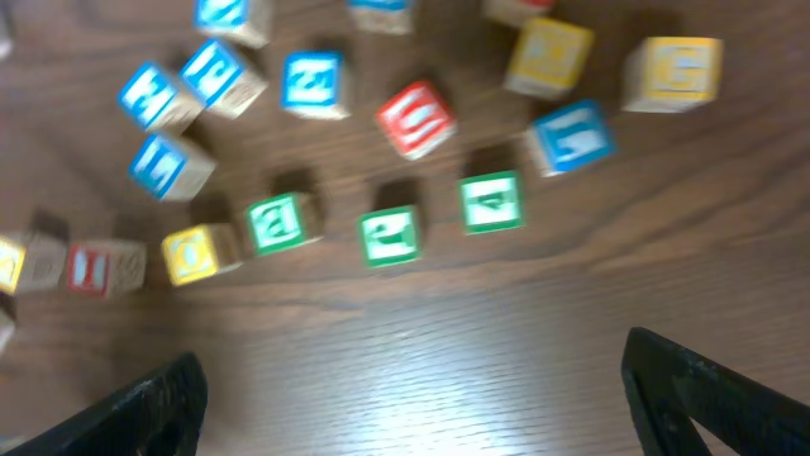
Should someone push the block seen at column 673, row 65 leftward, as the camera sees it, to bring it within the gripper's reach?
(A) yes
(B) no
(A) yes

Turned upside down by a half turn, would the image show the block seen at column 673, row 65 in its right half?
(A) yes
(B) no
(B) no

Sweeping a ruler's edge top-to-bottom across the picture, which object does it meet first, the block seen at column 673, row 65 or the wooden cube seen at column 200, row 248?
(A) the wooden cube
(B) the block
(B) the block

